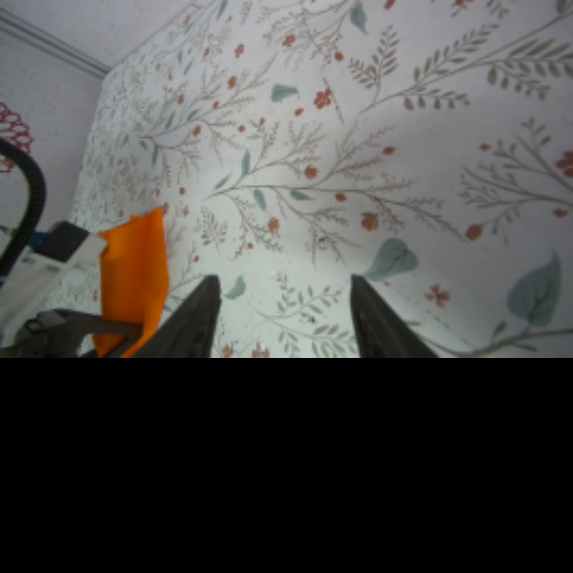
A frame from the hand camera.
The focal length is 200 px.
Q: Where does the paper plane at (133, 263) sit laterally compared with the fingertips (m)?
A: Left: 0.177 m.
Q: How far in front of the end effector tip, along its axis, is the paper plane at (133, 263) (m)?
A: 0.106 m.
